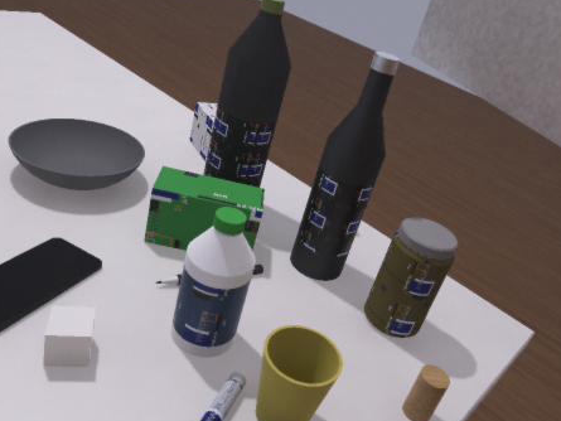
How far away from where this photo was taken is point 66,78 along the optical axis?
1.11m

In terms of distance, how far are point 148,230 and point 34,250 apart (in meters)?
0.13

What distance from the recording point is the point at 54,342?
1.611ft

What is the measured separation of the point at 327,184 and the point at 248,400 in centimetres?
27.3

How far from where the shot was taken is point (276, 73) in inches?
27.83

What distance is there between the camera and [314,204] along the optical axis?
2.256 ft

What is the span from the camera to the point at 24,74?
107.6 centimetres

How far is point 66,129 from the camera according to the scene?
0.84 m

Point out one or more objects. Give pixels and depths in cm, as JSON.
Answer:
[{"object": "phone", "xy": [18, 286], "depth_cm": 57.0}, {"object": "cube", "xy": [68, 337], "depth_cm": 49.1}, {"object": "bottle", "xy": [344, 179], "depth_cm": 65.1}, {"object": "bowl", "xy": [76, 153], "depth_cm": 84.2}]

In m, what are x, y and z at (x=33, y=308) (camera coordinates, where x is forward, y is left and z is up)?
(0.553, 0.250, -0.099)

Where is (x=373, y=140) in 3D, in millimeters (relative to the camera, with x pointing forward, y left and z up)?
(636, -112, 84)

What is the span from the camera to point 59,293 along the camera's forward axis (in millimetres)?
583

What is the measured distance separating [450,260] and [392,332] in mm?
115

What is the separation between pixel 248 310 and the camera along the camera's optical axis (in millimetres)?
638

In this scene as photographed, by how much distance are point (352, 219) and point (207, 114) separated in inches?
14.82
